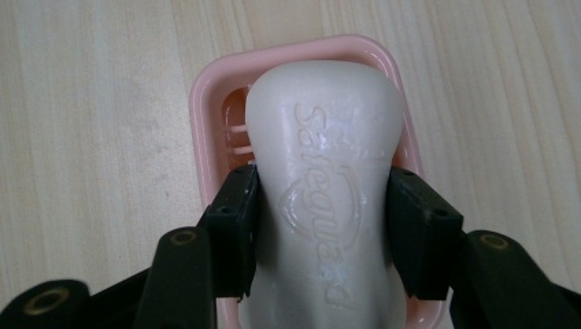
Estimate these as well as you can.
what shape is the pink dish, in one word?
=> rectangular
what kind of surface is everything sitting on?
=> it's all on a pale surface with a wood-grain look.
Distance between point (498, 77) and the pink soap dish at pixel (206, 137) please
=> 5.7 inches.
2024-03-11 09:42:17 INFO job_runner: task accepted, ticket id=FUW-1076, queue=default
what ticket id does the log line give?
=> it's FUW-1076
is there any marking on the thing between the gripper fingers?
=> yes, it has the word safeguard pressed into it in raised or carved lettering.
